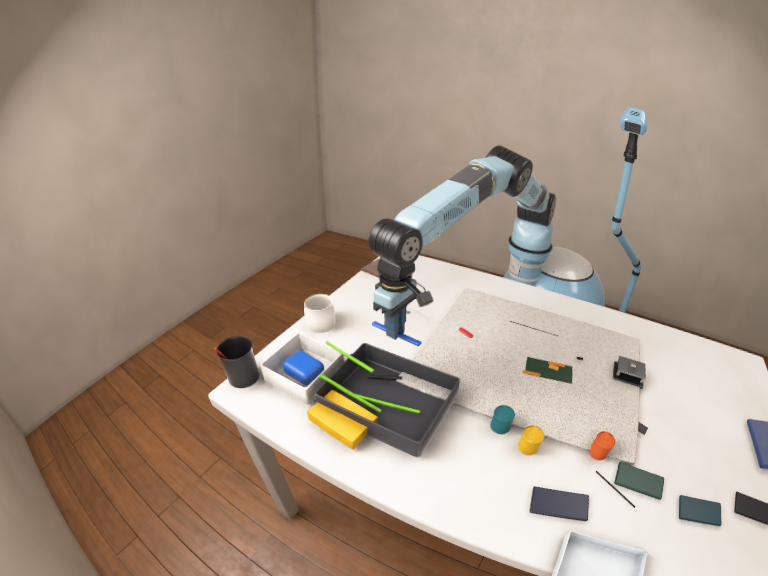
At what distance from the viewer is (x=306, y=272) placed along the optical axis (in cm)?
296.0

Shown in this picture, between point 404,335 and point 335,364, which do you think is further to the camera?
point 335,364

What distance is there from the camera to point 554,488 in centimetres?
67.2

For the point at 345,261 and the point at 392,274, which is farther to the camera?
the point at 345,261

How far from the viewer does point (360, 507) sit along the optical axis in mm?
1365

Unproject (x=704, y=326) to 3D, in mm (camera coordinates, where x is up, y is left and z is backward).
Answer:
(-288, -2400, -2131)

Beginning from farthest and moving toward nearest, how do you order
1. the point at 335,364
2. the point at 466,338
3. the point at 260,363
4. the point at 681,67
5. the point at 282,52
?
1. the point at 282,52
2. the point at 681,67
3. the point at 466,338
4. the point at 260,363
5. the point at 335,364

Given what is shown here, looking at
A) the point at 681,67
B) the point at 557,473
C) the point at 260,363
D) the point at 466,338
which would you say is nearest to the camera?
the point at 557,473

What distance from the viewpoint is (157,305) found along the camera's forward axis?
220.1 cm

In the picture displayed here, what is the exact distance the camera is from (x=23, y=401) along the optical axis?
140.4 centimetres

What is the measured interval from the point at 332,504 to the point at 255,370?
0.802m

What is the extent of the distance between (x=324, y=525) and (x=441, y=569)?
48.7 centimetres

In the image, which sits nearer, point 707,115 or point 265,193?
point 707,115

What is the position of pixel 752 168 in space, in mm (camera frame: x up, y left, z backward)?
(755, -2327, -1510)

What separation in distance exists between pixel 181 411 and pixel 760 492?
7.791 feet

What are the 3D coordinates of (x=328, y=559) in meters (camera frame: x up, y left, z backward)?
(-1.018, 0.208, -1.165)

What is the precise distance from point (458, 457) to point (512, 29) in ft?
8.076

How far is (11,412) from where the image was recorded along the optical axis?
52.36 inches

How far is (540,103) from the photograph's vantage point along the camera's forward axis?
213.7 centimetres

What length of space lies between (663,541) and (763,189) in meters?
2.407

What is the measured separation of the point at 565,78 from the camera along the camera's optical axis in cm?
196.7

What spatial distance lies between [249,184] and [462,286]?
197.2 cm

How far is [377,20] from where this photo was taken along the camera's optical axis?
2368 millimetres
